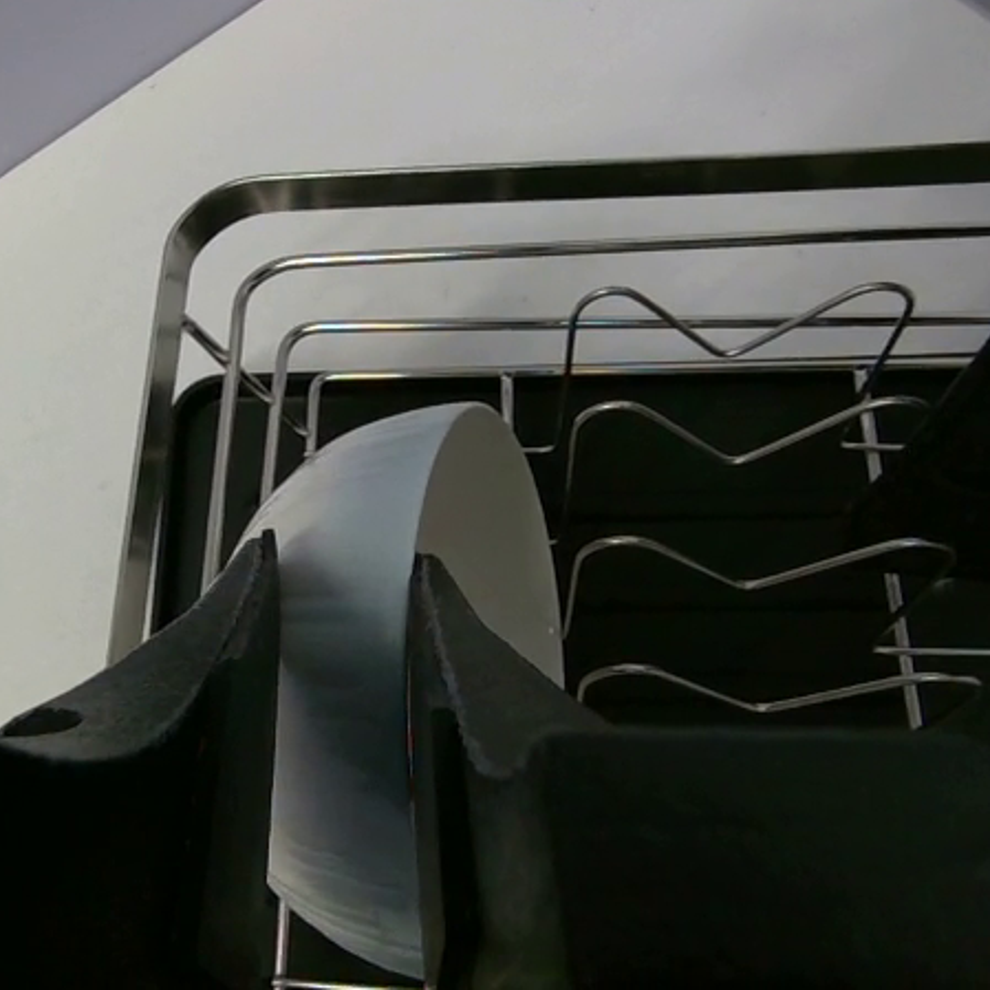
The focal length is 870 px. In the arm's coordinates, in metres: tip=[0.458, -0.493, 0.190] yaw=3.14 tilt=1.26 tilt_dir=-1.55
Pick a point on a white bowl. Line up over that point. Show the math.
White bowl: at (448, 506)
Going straight down, the gripper lands at: (355, 568)
Gap right in the picture: about 0.016 m
Gap up in the picture: about 0.014 m
Picture right, in the arm's axes = (cos(yaw), sin(yaw)) = (cos(3.14), sin(3.14)) = (-1.000, 0.002)
Picture up, in the arm's axes = (-sin(yaw), cos(yaw)) = (-0.002, -1.000)
Move = gap right * picture right + gap up * picture up = 0.016 * (-1.000, 0.002) + 0.014 * (-0.002, -1.000) = (-0.016, -0.014) m
Goal = tip + move = (0.458, -0.493) + (-0.016, -0.014) = (0.442, -0.507) m
Length of the move = sqrt((-0.016)^2 + (-0.014)^2) = 0.021 m
Lined up already (within 0.02 m)? 0.021 >= 0.02, so no
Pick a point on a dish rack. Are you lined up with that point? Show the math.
Dish rack: at (175, 307)
Going straight down, the gripper lands at: (355, 568)
Gap right in the picture: about -0.051 m
Gap up in the picture: about 0.077 m
Picture right, in the arm's axes = (cos(yaw), sin(yaw)) = (cos(3.14), sin(3.14)) = (-1.000, 0.002)
Picture up, in the arm's axes = (-sin(yaw), cos(yaw)) = (-0.002, -1.000)
Move = gap right * picture right + gap up * picture up = -0.051 * (-1.000, 0.002) + 0.077 * (-0.002, -1.000) = (0.051, -0.077) m
Goal = tip + move = (0.458, -0.493) + (0.051, -0.077) = (0.509, -0.570) m
Length of the move = sqrt(0.051^2 + (-0.077)^2) = 0.092 m
Lined up (within 0.02 m)? 0.092 >= 0.02, so no
